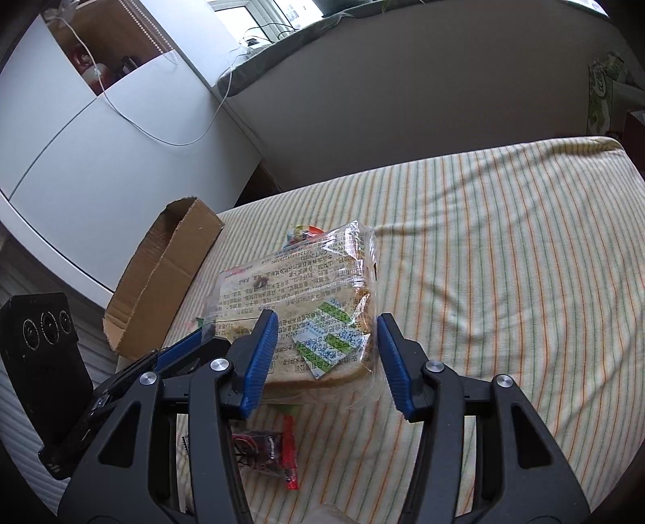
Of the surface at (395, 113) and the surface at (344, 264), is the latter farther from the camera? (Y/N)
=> N
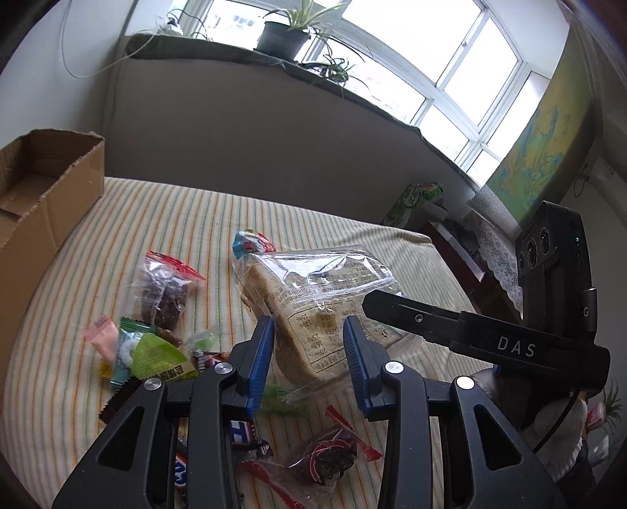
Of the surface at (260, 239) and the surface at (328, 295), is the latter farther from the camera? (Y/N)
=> N
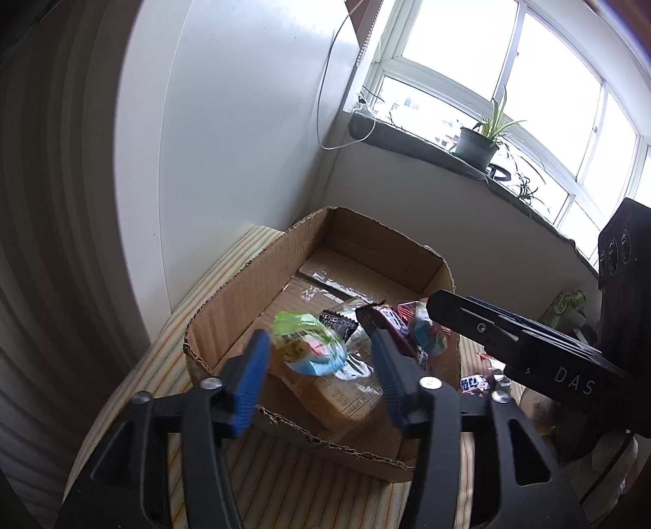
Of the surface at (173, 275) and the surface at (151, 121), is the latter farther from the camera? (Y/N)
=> N
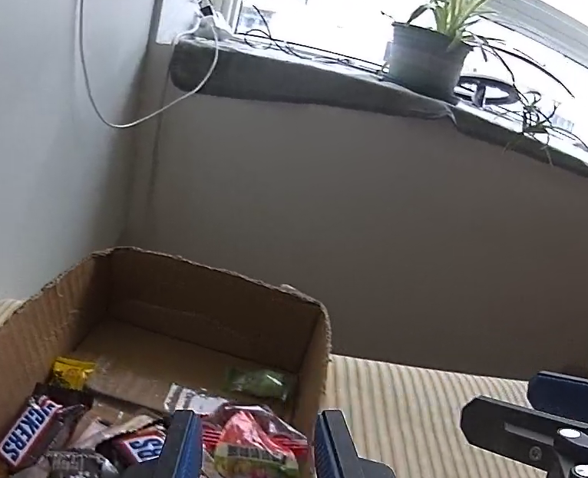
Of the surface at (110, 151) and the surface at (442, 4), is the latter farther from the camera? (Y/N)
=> Y
